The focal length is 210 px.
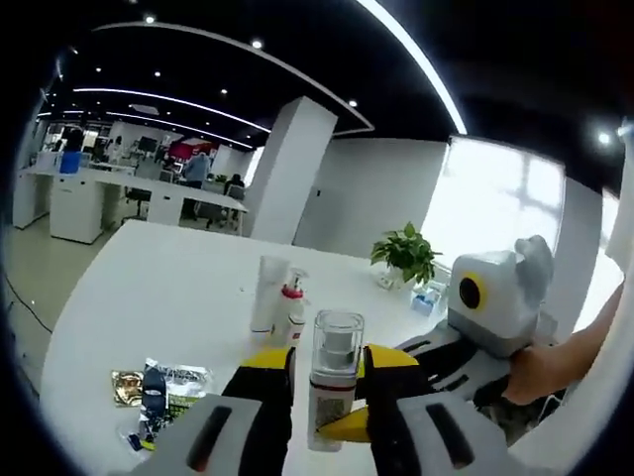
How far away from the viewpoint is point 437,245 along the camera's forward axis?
2250 mm

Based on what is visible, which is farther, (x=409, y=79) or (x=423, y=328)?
(x=409, y=79)

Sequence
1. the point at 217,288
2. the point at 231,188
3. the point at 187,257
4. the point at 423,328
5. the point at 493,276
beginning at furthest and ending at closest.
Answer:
the point at 231,188, the point at 423,328, the point at 187,257, the point at 217,288, the point at 493,276

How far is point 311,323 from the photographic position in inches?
20.67

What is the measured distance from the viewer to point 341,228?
328.0cm

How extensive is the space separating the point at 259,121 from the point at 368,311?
4893 mm

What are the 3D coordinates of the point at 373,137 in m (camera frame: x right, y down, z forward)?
(0.793, -1.891, 3.058)

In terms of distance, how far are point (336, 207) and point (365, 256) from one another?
999mm

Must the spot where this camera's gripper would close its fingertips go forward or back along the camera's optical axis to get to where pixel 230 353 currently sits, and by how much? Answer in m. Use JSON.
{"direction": "forward", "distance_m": 0.193}

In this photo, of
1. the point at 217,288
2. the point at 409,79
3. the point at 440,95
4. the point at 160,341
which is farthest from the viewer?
the point at 409,79

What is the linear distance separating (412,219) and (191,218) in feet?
10.923

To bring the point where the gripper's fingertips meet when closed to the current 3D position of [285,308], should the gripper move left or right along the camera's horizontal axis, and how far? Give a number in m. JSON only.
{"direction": "left", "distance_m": 0.073}

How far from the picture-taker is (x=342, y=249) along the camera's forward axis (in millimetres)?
3217

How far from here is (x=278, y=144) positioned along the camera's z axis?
255.8cm

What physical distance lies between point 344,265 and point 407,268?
418 millimetres

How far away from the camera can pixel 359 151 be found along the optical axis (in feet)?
10.623

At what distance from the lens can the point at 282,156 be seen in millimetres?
2558

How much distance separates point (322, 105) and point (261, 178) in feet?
4.835

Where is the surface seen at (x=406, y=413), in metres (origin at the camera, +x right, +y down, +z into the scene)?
(0.026, 0.053, 0.050)

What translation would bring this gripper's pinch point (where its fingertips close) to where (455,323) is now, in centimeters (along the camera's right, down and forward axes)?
(10.9, 1.0, 1.8)

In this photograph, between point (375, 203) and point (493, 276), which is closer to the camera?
point (493, 276)

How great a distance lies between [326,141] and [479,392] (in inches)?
126.90

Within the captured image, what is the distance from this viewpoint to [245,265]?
741 millimetres

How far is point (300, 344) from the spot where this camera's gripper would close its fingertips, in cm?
34.3

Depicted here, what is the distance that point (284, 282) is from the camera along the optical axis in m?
0.373

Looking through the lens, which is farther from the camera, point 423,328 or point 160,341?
point 423,328

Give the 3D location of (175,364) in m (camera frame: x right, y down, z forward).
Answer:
(-0.238, 0.179, 0.231)
